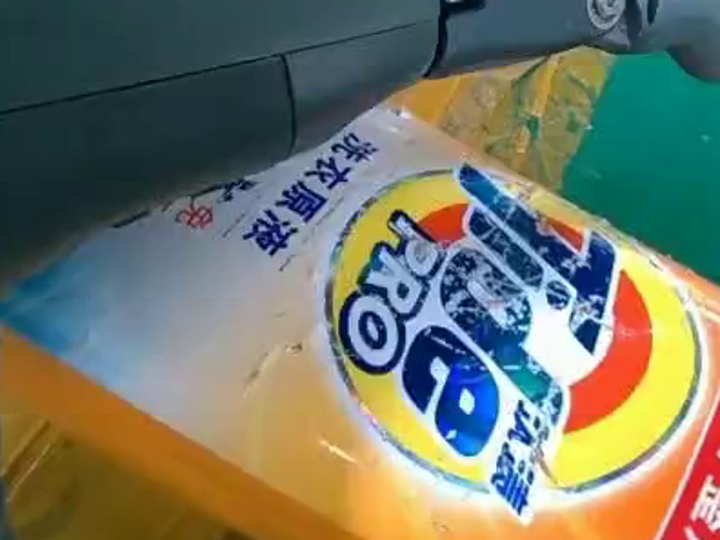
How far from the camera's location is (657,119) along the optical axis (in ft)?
0.770

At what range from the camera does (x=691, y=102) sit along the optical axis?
237 mm

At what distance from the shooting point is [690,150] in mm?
228

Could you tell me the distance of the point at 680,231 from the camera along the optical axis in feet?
0.696

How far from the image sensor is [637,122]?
0.767ft

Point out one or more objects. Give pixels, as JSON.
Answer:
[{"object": "label", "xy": [530, 402]}]
